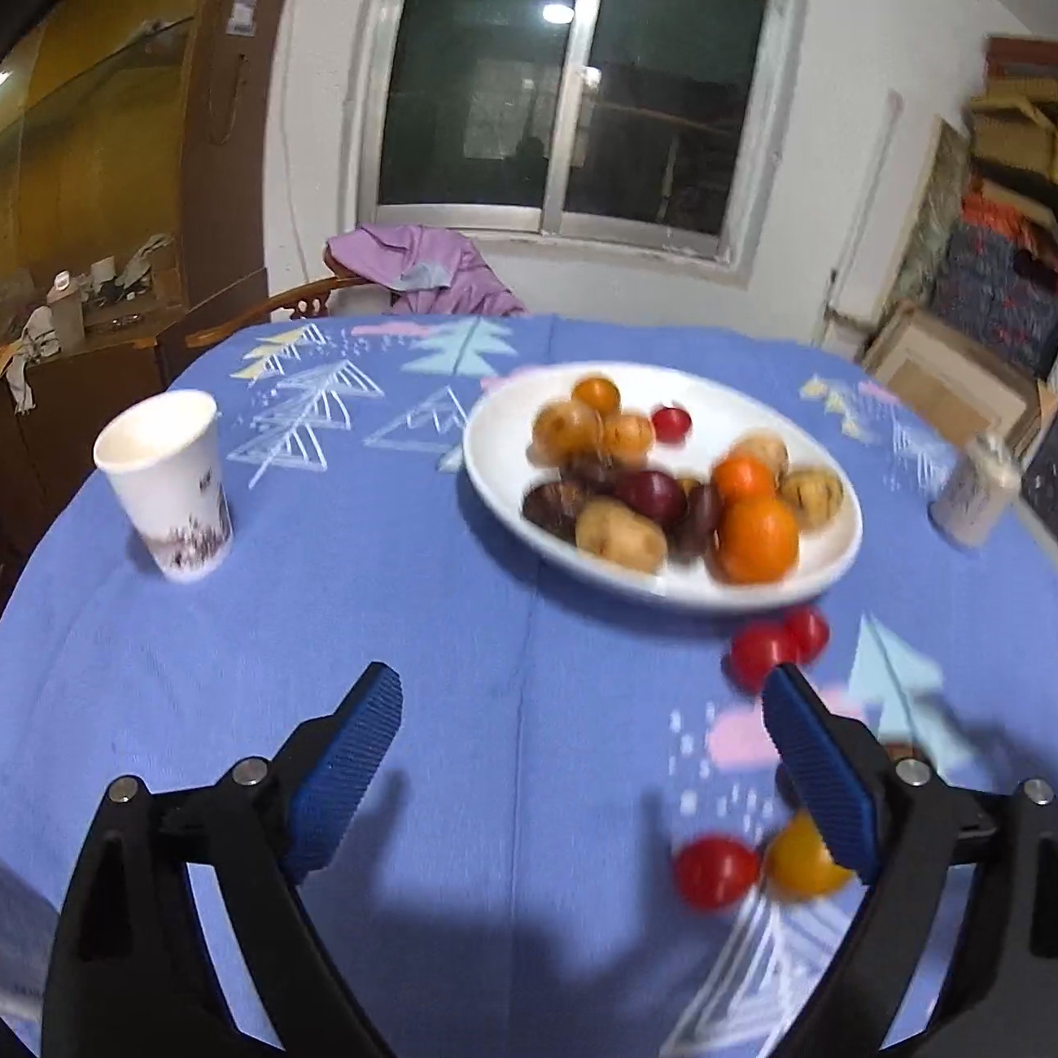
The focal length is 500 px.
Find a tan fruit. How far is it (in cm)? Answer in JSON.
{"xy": [618, 536], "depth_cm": 22.3}
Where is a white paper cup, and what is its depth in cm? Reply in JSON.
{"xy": [167, 486], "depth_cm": 17.4}
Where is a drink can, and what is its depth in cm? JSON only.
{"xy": [976, 499], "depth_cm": 31.9}
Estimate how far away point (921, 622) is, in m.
0.273
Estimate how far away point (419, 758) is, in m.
0.175
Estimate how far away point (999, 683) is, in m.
0.237
